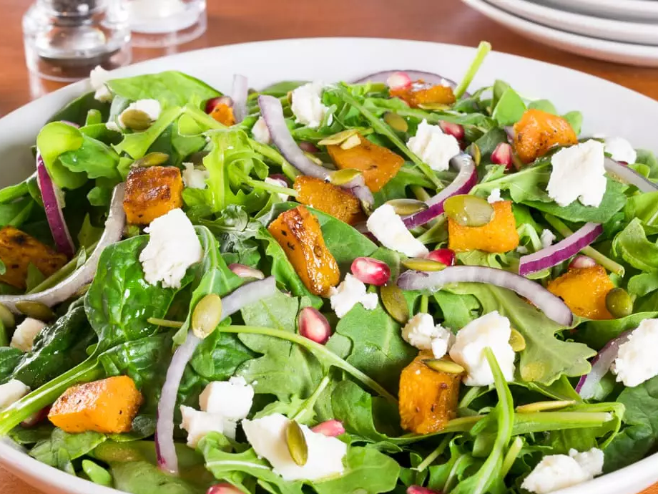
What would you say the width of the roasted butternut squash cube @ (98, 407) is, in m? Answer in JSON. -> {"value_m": 0.015}
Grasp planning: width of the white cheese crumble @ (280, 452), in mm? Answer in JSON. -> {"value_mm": 15}
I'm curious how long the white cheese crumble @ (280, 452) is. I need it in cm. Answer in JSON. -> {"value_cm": 2.9}
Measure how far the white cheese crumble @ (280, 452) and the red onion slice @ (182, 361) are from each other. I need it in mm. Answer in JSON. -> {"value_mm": 41}
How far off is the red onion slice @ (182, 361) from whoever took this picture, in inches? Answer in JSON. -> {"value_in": 15.4}
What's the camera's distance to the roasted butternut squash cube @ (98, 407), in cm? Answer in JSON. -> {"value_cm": 38.2}
